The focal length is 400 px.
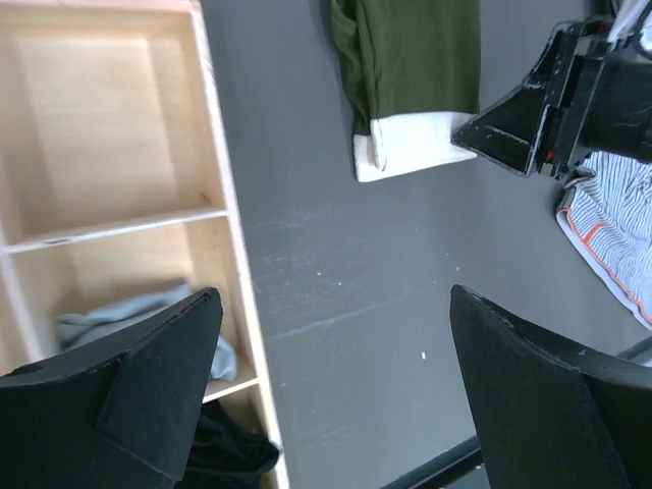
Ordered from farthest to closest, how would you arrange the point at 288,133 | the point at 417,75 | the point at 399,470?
1. the point at 399,470
2. the point at 417,75
3. the point at 288,133

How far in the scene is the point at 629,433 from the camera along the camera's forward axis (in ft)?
0.189

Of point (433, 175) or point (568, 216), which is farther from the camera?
point (568, 216)

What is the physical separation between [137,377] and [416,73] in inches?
11.68

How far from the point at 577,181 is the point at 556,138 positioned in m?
0.215

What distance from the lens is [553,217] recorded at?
0.440m

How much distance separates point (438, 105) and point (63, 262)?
0.954 feet

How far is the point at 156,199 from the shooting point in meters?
0.253

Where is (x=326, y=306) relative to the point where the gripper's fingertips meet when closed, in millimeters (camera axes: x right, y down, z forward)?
(-5, 30, 175)

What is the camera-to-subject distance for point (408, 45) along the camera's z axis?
0.304 m

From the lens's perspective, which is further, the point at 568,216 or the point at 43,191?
the point at 568,216

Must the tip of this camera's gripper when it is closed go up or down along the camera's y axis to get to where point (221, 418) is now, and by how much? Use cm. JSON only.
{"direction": "down", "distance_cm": 9.2}

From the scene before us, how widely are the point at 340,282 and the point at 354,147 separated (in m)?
0.109

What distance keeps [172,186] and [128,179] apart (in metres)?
0.026

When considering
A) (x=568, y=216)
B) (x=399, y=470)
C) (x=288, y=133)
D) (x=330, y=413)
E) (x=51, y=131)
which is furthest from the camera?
(x=568, y=216)

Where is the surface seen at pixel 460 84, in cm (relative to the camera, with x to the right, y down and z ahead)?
(11.0, -13.6, 33.5)

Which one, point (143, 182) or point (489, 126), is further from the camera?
point (489, 126)

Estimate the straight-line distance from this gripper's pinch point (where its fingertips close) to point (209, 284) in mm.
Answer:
152

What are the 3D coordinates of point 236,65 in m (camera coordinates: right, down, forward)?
(-0.063, -0.121, 0.266)

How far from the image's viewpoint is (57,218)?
22.9cm

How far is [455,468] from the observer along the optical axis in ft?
1.408

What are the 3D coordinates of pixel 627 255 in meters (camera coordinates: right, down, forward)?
(0.384, 0.013, 0.510)

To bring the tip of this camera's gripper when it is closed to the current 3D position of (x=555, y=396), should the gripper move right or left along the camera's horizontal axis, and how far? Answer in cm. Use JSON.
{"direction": "right", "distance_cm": 4.3}

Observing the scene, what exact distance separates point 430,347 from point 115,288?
0.278 metres

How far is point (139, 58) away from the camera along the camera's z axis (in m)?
0.237

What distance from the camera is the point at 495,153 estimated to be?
31.1 centimetres

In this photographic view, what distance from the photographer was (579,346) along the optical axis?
9.0cm
